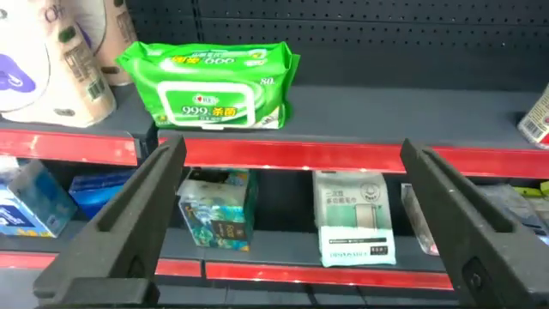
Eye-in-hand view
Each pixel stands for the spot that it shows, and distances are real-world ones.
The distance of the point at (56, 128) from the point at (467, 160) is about 58.8cm.
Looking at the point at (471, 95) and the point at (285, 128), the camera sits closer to the point at (285, 128).
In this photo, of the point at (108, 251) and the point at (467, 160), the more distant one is the point at (467, 160).
